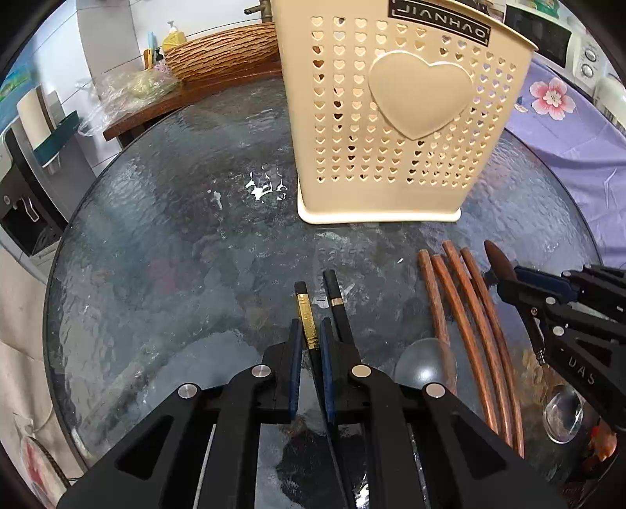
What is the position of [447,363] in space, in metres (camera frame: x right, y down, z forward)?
(0.074, 0.055, 0.109)

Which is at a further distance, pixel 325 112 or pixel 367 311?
pixel 367 311

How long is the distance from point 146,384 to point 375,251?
0.18m

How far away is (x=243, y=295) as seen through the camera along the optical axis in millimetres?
145

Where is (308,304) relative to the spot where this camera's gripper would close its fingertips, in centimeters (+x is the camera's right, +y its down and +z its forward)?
(-0.2, -1.2, 0.3)

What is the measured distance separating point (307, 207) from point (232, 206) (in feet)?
0.22

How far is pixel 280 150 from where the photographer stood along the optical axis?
231mm

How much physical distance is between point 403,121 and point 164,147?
0.32 metres

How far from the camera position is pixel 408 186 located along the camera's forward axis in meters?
0.14

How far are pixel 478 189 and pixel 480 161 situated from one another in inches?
3.81

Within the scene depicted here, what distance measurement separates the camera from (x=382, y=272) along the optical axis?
0.491ft

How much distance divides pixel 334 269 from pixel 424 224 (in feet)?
0.27

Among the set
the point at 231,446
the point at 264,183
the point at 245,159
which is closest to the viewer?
the point at 231,446

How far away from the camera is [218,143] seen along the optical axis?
0.25 metres

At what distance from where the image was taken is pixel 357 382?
0.07m

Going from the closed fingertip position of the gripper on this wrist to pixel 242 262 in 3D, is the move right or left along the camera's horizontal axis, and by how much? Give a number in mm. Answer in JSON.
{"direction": "left", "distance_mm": 47}

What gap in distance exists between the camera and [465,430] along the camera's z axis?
4.5 centimetres

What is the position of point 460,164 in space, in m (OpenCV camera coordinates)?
(0.096, -0.064, 0.125)

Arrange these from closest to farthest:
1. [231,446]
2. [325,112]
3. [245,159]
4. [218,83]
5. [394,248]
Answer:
1. [231,446]
2. [325,112]
3. [394,248]
4. [245,159]
5. [218,83]

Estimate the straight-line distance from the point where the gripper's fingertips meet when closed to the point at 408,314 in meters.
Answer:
0.06

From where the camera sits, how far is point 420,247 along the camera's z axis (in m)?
0.16

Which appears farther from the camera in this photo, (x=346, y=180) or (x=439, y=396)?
(x=346, y=180)

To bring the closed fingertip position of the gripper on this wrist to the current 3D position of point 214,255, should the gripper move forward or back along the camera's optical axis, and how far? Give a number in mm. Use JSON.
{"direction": "forward", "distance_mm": 32}

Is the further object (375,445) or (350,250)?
(350,250)

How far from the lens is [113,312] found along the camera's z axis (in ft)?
0.45

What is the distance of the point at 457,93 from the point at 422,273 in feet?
0.37

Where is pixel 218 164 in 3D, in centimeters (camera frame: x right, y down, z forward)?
(-10.0, -10.5, 22.6)
